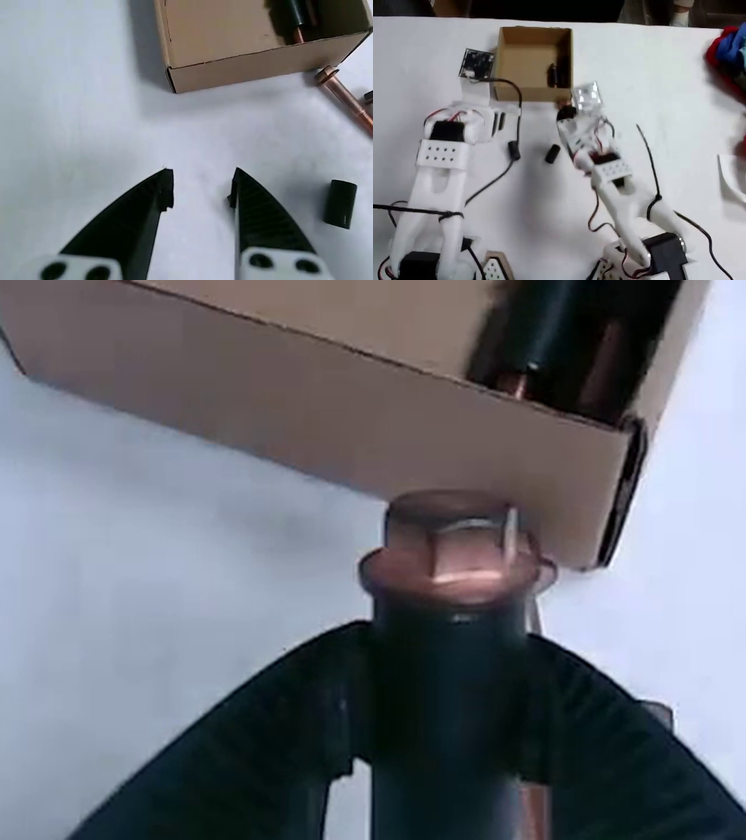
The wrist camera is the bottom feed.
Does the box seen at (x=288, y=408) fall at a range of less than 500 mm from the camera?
yes

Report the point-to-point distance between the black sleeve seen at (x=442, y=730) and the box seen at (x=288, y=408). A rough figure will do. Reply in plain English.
The distance of the black sleeve seen at (x=442, y=730) from the box seen at (x=288, y=408) is about 110 mm.

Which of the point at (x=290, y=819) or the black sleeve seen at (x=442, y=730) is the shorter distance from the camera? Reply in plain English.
Between the point at (x=290, y=819) and the black sleeve seen at (x=442, y=730), the lens is nearest to the point at (x=290, y=819).

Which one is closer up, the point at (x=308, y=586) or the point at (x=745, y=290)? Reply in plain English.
Of the point at (x=308, y=586) and the point at (x=745, y=290), nearest the camera position is the point at (x=308, y=586).

